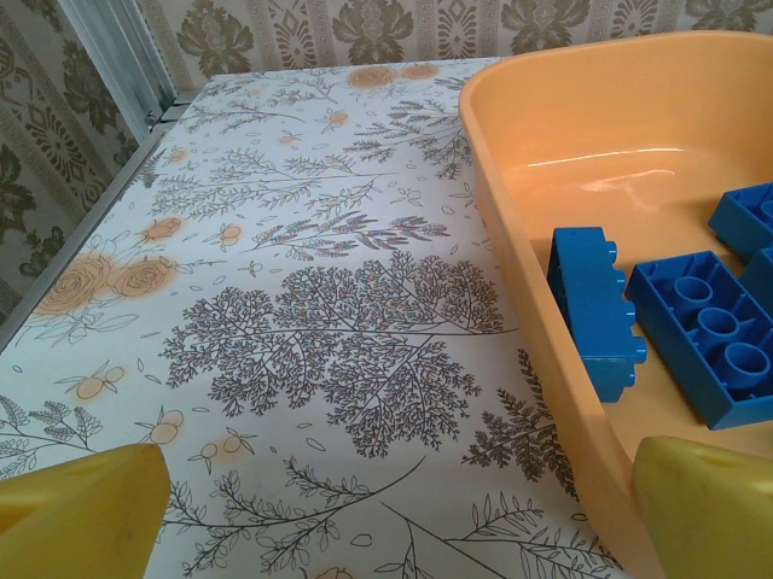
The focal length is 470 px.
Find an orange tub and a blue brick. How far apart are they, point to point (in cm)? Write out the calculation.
Orange tub: at (621, 135), depth ≈ 25.8 cm
Blue brick: at (586, 284), depth ≈ 17.2 cm
Offset across the image ≈ 10.0 cm
Depth offset = 25.8 − 17.2 = 8.6 cm
Straight-line distance = √(offset across the image² + depth offset²) = √(10.0² + 8.6²) = 13.2 cm
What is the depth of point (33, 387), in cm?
21.0
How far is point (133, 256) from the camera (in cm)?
26.5
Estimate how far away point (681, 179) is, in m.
0.250
